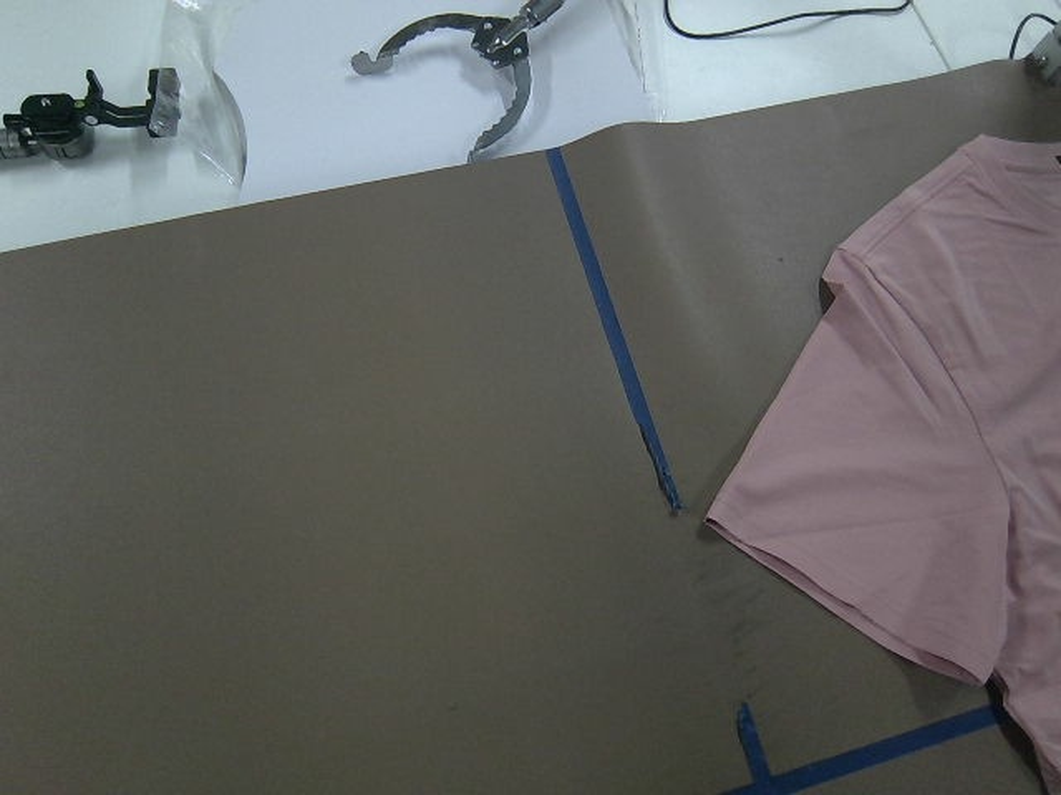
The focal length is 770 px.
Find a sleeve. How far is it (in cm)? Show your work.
Location: (864, 489)
Edges: (772, 404), (1006, 518)
Apparent span = √((1006 - 772)² + (518 - 404)²) = 260 px
Actual span ≈ 14.9 cm
Depth = focal length × actual span / apparent span = 770 × 14.9 / 260 = 44.1 cm
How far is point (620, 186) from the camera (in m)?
0.509
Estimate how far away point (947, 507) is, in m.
0.449
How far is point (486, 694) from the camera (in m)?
0.399
